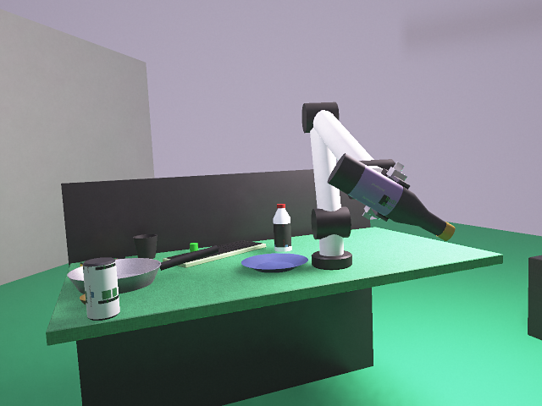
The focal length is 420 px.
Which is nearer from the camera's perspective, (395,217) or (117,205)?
(395,217)

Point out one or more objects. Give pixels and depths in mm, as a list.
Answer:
- plate [274, 262]: 1296 mm
- keyboard [223, 252]: 1418 mm
- can [101, 288]: 871 mm
- cup [146, 245]: 1425 mm

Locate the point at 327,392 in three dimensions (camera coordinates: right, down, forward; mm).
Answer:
(242, 814, 1805)

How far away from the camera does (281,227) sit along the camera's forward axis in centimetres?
145.6

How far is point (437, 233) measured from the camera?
72.9 centimetres

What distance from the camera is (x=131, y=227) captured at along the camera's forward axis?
1554mm

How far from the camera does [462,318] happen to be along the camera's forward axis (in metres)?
2.54

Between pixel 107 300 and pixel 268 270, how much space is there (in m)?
0.44

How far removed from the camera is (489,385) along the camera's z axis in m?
1.80

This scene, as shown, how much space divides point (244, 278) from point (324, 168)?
0.40 meters

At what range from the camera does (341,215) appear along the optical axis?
120.0cm

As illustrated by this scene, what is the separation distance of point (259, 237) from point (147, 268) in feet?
1.99

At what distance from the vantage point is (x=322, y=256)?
1211mm

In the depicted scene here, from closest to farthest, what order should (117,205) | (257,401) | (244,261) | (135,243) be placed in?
(244,261), (135,243), (117,205), (257,401)

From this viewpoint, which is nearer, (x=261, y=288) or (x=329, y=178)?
(x=329, y=178)

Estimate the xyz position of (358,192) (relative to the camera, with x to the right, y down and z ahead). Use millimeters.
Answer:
(148, -18, 710)

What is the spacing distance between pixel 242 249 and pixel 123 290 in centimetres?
49.9

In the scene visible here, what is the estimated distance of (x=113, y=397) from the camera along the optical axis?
1576mm
